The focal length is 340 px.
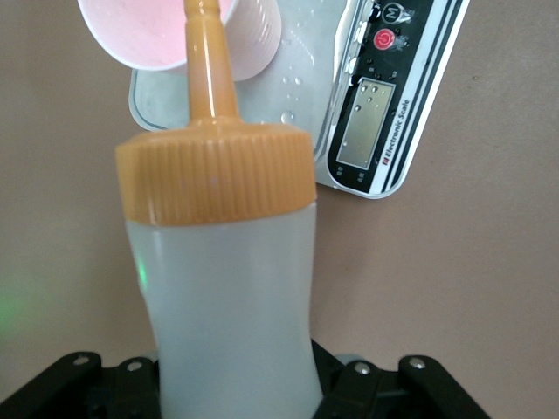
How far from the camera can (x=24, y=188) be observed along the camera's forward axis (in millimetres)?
339

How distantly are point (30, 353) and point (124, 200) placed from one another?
17.21 inches

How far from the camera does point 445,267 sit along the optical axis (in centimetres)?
23.7

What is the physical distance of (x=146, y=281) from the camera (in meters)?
0.08

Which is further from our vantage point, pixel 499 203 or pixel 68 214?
pixel 68 214

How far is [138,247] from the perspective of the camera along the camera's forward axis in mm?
74

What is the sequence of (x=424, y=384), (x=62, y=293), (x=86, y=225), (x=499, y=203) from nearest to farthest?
(x=424, y=384)
(x=499, y=203)
(x=86, y=225)
(x=62, y=293)

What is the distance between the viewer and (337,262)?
258 millimetres

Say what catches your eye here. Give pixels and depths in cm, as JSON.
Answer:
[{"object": "orange nozzle", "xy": [208, 62], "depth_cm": 8.2}, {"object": "sauce", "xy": [222, 288], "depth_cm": 7.1}]

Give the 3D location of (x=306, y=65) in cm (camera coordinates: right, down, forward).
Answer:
(1.5, -8.8, 20.3)

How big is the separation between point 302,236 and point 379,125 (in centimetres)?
8.7

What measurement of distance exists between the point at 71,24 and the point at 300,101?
0.23m

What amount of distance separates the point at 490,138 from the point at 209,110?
0.20 m

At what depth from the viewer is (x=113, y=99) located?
288mm

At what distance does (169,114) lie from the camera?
0.24 metres

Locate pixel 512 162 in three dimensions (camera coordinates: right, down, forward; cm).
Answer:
(14.7, -3.1, 21.3)

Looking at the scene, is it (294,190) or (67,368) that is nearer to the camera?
(294,190)

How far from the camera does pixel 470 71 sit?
0.690ft
